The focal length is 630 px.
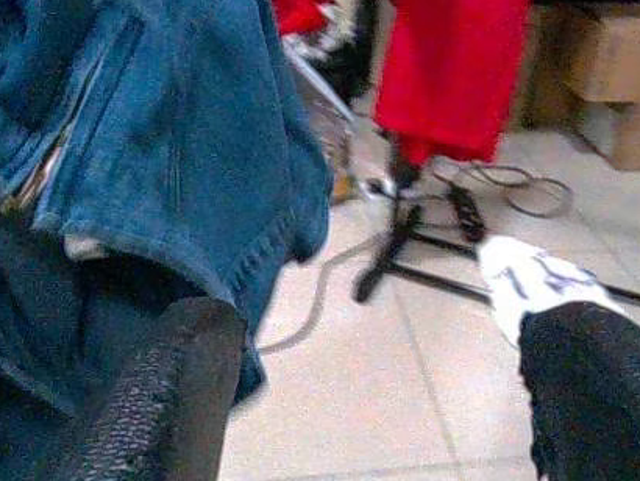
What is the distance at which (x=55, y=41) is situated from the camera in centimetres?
22.2

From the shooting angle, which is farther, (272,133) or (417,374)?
(417,374)

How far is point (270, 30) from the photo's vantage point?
0.308 meters

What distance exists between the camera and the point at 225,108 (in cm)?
27.4

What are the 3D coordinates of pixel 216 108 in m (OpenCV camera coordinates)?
(-0.045, -0.056, 0.270)

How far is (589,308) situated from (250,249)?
0.733 ft

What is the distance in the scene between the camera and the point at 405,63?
973 millimetres

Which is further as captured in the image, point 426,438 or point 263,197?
point 426,438

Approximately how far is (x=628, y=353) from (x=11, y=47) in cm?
21.9

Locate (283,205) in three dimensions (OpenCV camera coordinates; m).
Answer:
(-0.019, -0.017, 0.316)

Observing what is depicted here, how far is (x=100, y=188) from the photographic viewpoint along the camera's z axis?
0.217 m

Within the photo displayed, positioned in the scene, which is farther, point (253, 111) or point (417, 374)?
point (417, 374)

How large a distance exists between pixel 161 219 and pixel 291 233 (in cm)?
10.9

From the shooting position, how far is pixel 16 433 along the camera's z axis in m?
0.224

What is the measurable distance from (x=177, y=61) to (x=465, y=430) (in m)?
0.891

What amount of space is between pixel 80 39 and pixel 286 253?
0.147 meters

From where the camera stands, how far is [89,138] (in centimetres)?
21.8

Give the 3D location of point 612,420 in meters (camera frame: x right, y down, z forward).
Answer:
(0.034, 0.021, 0.071)

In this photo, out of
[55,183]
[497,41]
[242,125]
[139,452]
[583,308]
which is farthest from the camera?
[497,41]

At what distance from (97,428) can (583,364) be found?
0.059 m

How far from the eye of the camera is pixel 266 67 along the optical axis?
289mm

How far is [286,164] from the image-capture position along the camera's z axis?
0.318 meters

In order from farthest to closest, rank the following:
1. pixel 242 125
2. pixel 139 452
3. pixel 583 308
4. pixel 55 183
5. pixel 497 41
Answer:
1. pixel 497 41
2. pixel 242 125
3. pixel 55 183
4. pixel 583 308
5. pixel 139 452
